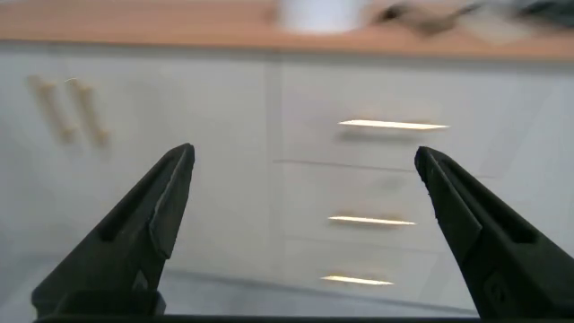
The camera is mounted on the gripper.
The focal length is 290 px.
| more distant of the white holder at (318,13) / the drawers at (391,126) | drawers |
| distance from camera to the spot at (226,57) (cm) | 50.1 |
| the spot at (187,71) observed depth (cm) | 52.0 |
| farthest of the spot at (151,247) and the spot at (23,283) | spot at (23,283) |
